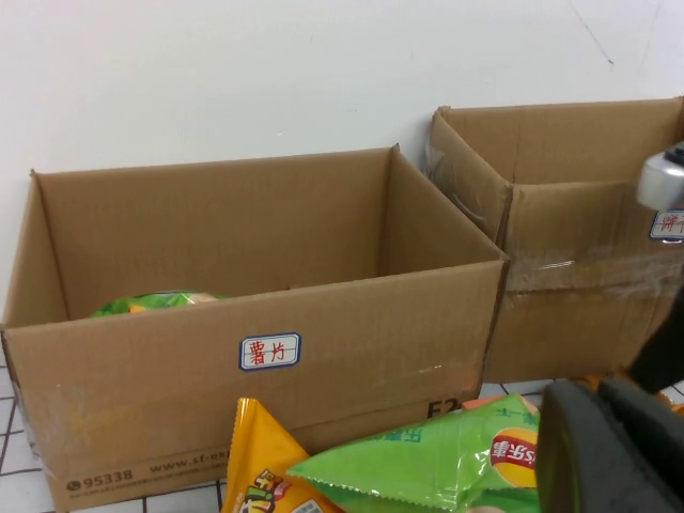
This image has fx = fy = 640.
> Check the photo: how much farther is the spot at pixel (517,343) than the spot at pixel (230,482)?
171 mm.
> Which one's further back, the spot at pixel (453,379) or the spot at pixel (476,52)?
The spot at pixel (476,52).
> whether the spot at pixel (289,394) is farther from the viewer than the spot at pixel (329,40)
No.
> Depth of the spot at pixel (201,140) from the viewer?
561 mm.
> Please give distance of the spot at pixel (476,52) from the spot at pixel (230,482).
430 mm.
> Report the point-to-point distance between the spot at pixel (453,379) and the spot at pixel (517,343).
84 mm.
